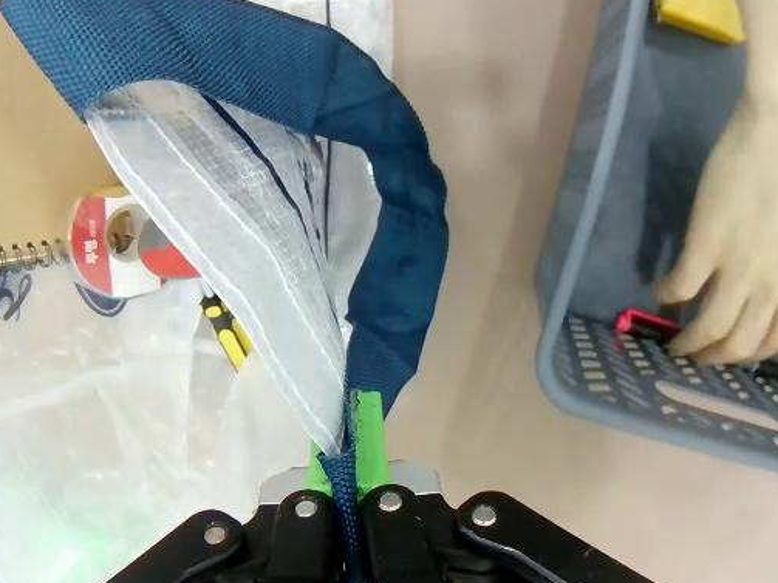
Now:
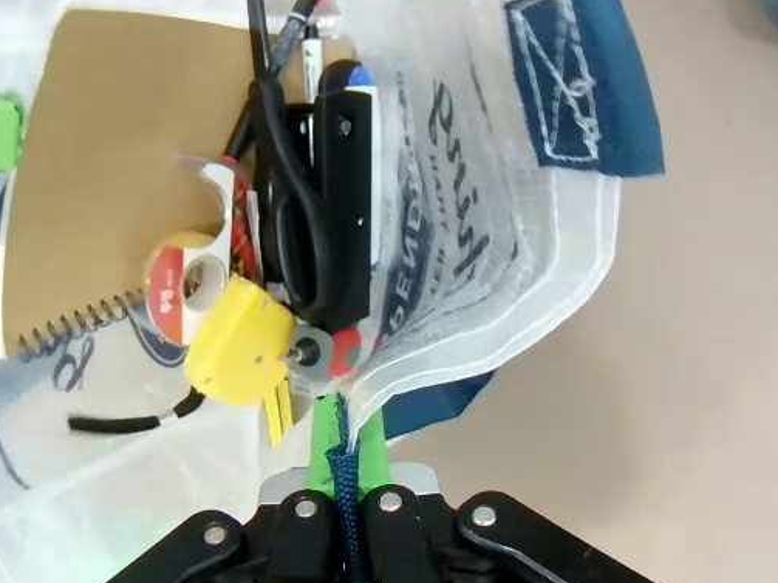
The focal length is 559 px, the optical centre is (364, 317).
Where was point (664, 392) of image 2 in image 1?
hidden
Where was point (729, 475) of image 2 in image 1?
[681, 448]
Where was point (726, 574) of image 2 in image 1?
[680, 551]
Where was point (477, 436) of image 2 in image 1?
[421, 398]
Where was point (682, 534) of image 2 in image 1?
[633, 506]
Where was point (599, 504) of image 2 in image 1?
[546, 472]
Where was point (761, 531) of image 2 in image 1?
[716, 507]
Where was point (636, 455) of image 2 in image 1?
[583, 422]
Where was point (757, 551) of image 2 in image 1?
[712, 528]
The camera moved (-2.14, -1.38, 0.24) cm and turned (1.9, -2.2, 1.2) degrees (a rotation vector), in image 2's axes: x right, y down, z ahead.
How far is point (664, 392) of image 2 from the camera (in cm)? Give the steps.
Match in image 1: hidden, so can't triangulate
Estimated depth: about 31.8 cm
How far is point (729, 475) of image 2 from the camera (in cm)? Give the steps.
Match in image 1: (681, 448)
Lens distortion: too large to triangulate
Estimated depth: about 31.7 cm
